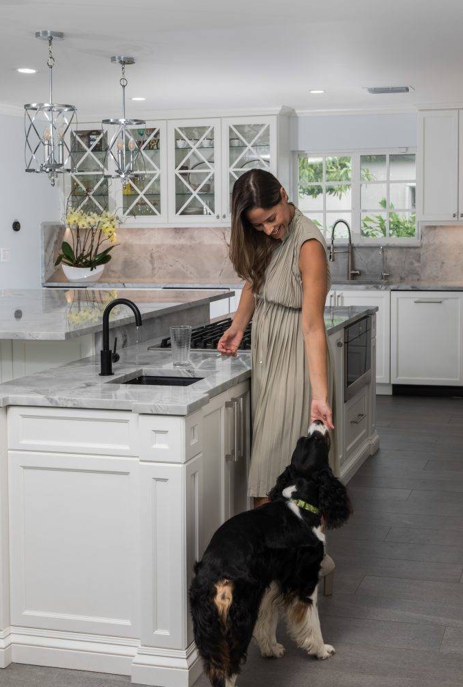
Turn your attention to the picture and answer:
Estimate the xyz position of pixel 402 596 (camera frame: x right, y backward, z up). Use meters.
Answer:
(0.63, -3.10, -0.94)

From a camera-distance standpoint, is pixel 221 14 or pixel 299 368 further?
pixel 221 14

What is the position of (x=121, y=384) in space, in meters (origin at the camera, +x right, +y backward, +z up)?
(-0.36, -2.75, -0.13)

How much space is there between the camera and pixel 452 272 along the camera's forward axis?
24.0 ft

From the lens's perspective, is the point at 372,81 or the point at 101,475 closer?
the point at 101,475

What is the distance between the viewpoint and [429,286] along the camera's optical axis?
6.82m

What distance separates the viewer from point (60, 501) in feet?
8.39

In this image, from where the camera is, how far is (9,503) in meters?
2.59

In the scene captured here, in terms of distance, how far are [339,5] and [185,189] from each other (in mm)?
3646

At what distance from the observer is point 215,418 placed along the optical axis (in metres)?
2.72

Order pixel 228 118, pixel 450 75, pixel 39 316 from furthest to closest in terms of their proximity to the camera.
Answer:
pixel 228 118 → pixel 450 75 → pixel 39 316

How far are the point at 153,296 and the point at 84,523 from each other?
246 centimetres

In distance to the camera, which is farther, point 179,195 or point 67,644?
point 179,195

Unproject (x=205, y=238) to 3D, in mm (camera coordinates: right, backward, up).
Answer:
(-241, -7748, 975)

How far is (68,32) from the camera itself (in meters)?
4.38

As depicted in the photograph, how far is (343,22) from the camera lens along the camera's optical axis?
416 centimetres

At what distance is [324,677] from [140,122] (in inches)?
131

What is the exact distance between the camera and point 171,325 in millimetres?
4460

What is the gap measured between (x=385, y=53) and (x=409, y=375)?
290 centimetres

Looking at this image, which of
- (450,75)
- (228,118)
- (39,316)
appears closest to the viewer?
(39,316)

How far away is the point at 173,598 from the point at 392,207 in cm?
562

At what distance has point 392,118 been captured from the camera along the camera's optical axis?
23.9 ft

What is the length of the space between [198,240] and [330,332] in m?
3.92
